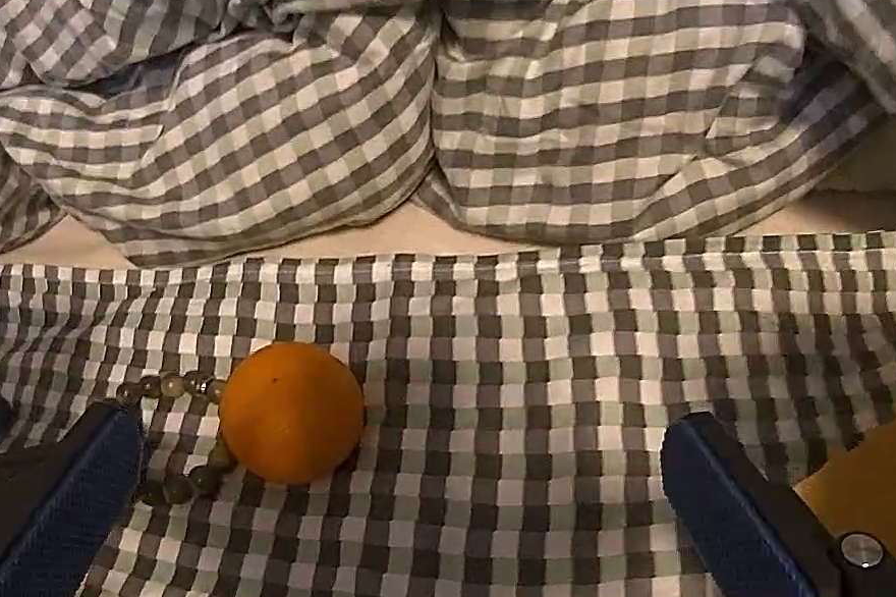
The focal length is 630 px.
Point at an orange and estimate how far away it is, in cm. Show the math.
Position in the image: (293, 408)
Edges: (241, 362), (342, 463)
Apparent size = √((342 − 241)² + (463 − 362)²) = 143 px
Actual size ≈ 5.3 cm
Distance = focal length × actual size / apparent size = 630 × 5.3 / 143 = 23.3 cm
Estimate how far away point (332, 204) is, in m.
0.30
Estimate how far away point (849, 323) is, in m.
0.23
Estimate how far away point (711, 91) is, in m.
0.24
